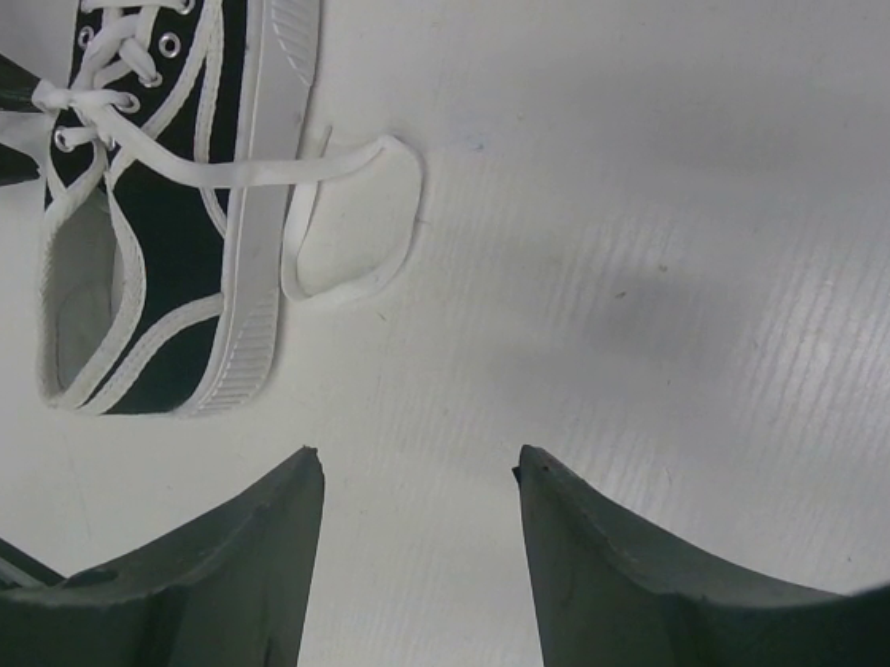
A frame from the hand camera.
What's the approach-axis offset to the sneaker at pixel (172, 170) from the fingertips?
120 millimeters more.

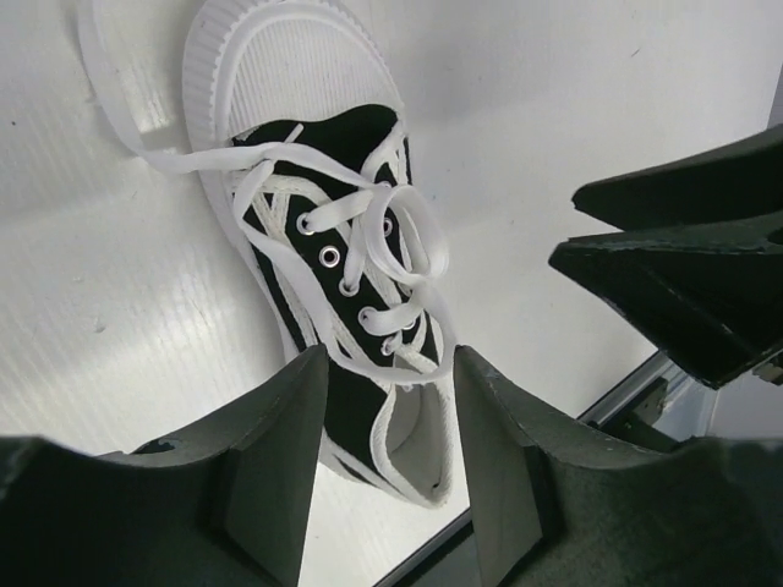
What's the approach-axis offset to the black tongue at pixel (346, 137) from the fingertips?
94 millimeters more.

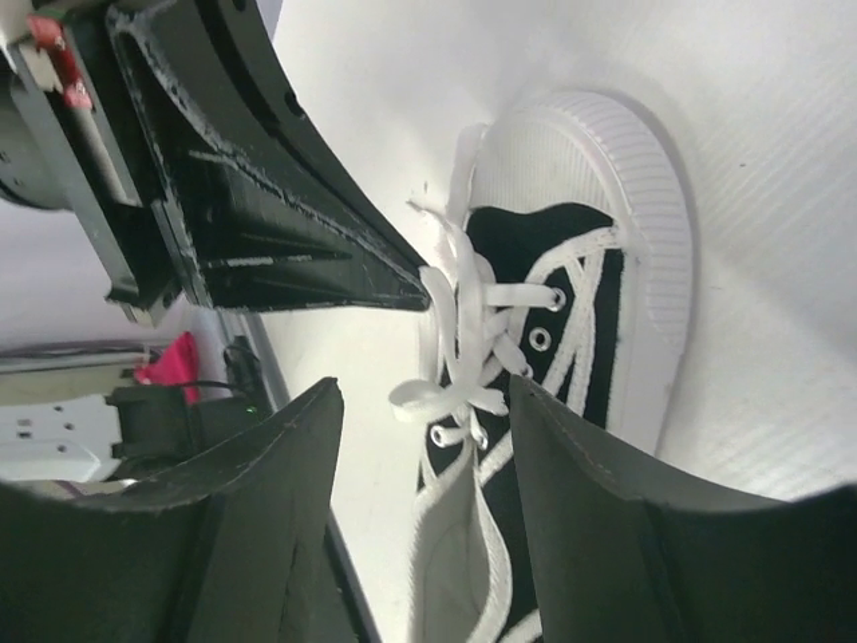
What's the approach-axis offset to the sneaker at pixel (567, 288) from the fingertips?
49 millimeters more.

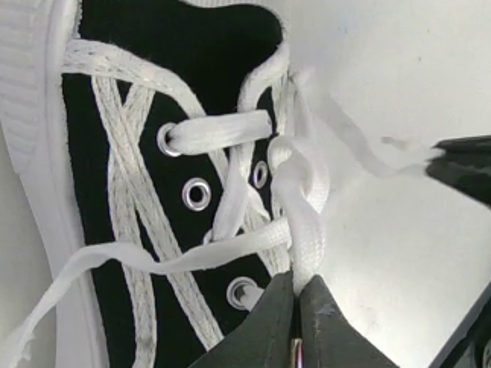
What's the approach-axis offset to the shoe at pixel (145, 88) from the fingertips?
39 millimeters more.

